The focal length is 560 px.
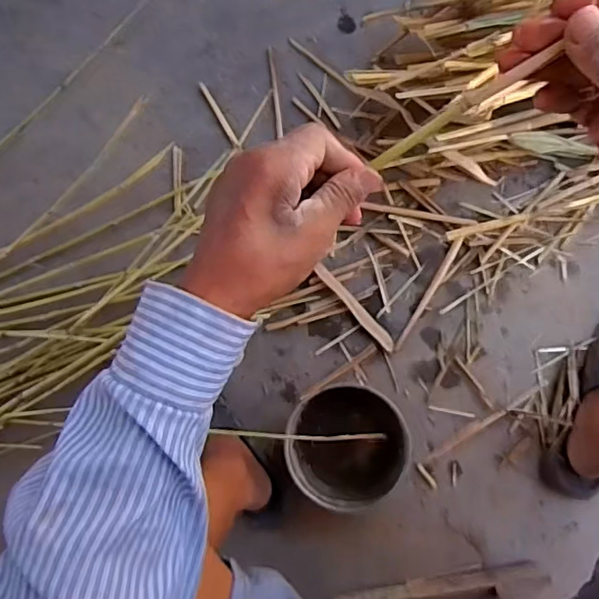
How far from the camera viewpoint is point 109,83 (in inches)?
36.30

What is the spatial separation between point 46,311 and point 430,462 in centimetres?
62.6

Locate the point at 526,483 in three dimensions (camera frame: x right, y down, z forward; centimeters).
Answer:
(31.1, 25.1, 76.8)

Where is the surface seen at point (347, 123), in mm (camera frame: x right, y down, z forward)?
(71, -261, 832)

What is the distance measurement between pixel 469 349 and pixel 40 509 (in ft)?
2.06

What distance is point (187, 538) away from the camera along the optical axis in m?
0.33

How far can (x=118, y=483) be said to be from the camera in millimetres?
288

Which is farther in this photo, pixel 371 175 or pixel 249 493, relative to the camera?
pixel 249 493

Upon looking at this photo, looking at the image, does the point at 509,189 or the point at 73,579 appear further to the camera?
the point at 509,189

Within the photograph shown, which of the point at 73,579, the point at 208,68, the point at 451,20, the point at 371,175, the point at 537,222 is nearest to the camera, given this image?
the point at 73,579

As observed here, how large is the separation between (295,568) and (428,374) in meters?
0.33

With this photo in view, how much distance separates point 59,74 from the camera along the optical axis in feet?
3.12

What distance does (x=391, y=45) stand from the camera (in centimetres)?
82.4

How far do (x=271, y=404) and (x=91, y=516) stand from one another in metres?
0.56

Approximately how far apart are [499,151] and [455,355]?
0.28 metres

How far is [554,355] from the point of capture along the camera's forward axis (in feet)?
2.54

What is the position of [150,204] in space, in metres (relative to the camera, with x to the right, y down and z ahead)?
(-0.233, -0.149, 0.881)

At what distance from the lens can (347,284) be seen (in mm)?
812

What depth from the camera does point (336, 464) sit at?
80.4 cm

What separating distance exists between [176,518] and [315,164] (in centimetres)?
21.5

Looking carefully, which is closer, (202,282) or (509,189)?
(202,282)

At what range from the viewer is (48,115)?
35.37 inches

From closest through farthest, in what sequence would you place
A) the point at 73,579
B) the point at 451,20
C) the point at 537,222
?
the point at 73,579, the point at 451,20, the point at 537,222
